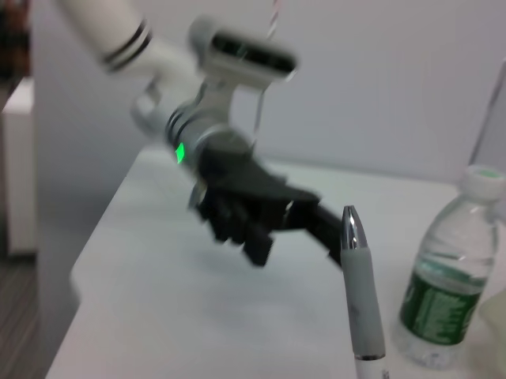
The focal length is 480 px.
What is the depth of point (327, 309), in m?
0.490
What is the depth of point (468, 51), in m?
0.800
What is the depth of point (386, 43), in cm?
79.5
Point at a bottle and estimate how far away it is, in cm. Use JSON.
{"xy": [451, 309], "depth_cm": 39.9}
